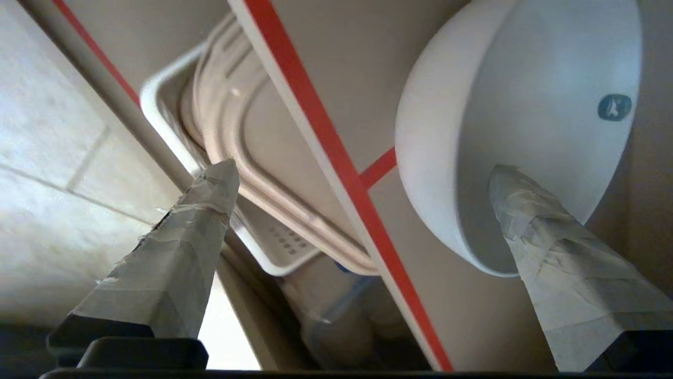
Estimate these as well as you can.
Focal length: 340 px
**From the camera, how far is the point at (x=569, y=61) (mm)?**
Approximately 161 mm.

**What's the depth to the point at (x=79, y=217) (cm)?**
Approximately 54.2 cm.

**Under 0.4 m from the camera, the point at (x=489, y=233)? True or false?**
True.

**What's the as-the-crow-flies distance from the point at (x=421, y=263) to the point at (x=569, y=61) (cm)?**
Approximately 13.3 cm.

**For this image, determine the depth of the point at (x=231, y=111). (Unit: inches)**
Approximately 9.1 in.

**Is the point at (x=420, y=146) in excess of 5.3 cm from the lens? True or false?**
True.

